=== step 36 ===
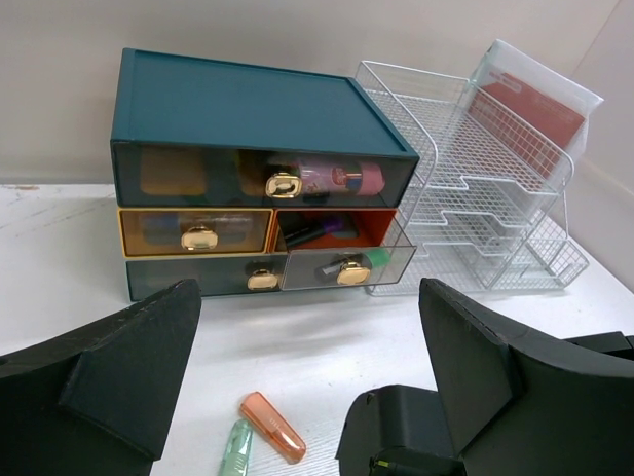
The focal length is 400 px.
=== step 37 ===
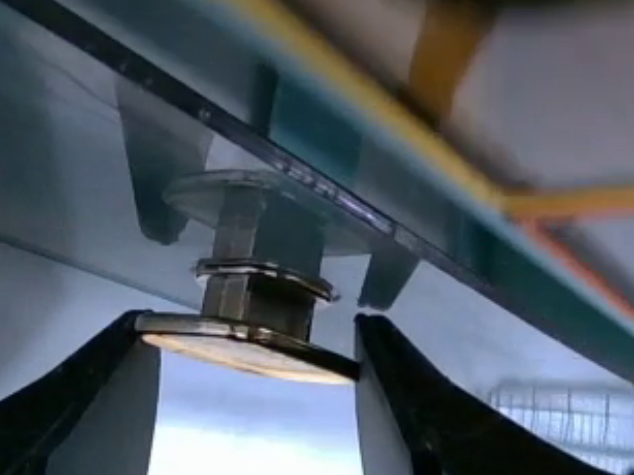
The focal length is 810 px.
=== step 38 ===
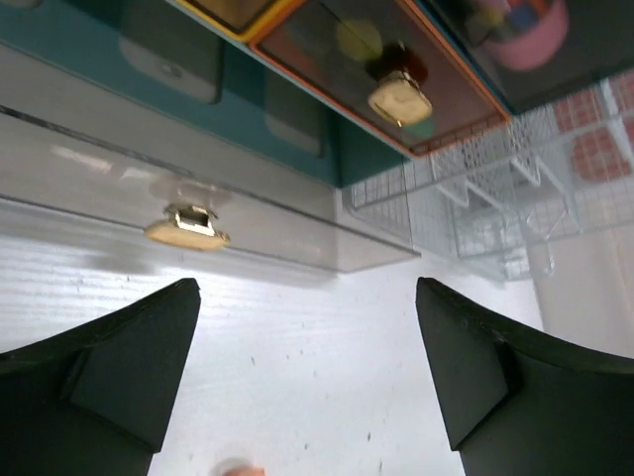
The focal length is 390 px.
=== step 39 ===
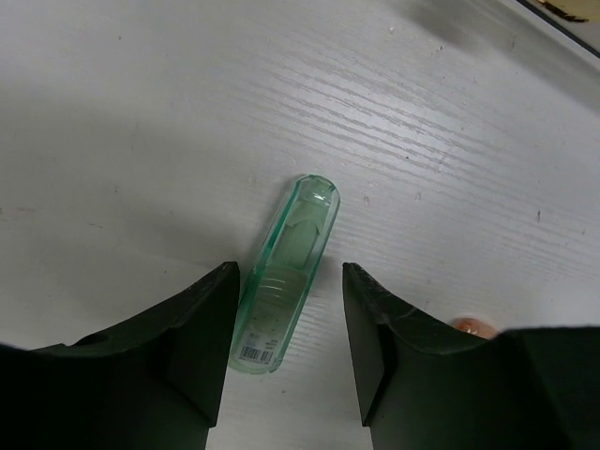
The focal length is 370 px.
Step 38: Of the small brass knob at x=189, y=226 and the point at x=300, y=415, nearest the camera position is the small brass knob at x=189, y=226.
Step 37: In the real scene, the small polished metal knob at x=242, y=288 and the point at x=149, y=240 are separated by 3 cm, point to point.
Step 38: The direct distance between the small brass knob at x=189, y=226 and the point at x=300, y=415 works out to 16 cm.
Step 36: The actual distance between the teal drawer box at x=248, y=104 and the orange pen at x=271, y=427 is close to 36 cm.
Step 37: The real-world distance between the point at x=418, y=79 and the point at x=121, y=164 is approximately 5 cm.
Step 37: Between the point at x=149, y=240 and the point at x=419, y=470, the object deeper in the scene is the point at x=149, y=240.
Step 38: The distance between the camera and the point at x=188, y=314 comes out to 14 cm.
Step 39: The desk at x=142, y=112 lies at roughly 13 cm from the camera.
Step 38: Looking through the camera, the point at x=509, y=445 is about 8 cm away.
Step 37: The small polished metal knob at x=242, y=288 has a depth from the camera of 12 cm.
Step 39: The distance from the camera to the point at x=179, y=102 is 13 cm.
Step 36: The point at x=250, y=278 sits 51 cm from the camera.
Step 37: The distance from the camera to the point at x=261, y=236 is 12 cm.
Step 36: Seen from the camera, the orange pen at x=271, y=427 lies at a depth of 42 cm.
